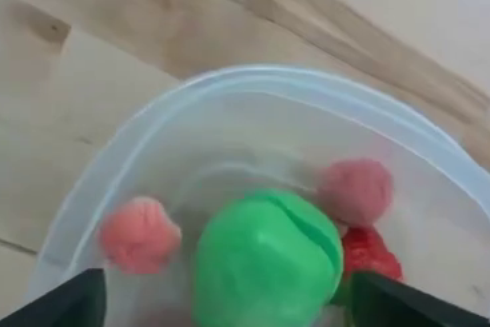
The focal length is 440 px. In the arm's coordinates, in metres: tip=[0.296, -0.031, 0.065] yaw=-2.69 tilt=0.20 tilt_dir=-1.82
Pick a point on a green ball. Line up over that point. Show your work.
Green ball: pixel (269, 250)
Where the gripper would land: (219, 251)
Error right in the picture ≈ 0.016 m
Error up in the picture ≈ 0.001 m
Picture right, in the arm's axes = (cos(yaw), sin(yaw)) = (cos(-2.69), sin(-2.69)) = (-0.900, -0.436)
Picture up, in the arm's axes = (-sin(yaw), cos(yaw)) = (0.436, -0.900)
Move = error right × picture right + error up × picture up = 0.016 × (-0.900, -0.436) + 0.001 × (0.436, -0.900) = (-0.014, -0.008) m
Target = tip + move = (0.296, -0.031) + (-0.014, -0.008) = (0.282, -0.039) m
Length of the move = √((-0.014)² + (-0.008)²) = 0.016 m
Lined up before moving (within 0.02 m)? 0.016 < 0.02, so yes
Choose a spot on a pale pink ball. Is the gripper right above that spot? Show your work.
Pale pink ball: pixel (140, 235)
Where the gripper would land: (219, 251)
Error right in the picture ≈ -0.025 m
Error up in the picture ≈ 0.004 m
Picture right, in the arm's axes = (cos(yaw), sin(yaw)) = (cos(-2.69), sin(-2.69)) = (-0.900, -0.436)
Picture up, in the arm's axes = (-sin(yaw), cos(yaw)) = (0.436, -0.900)
Move = error right × picture right + error up × picture up = -0.025 × (-0.900, -0.436) + 0.004 × (0.436, -0.900) = (0.024, 0.007) m
Target = tip + move = (0.296, -0.031) + (0.024, 0.007) = (0.320, -0.024) m
Length of the move = √(0.024² + 0.007²) = 0.025 m
Lined up (within 0.02 m)? 0.025 ≥ 0.02, so no
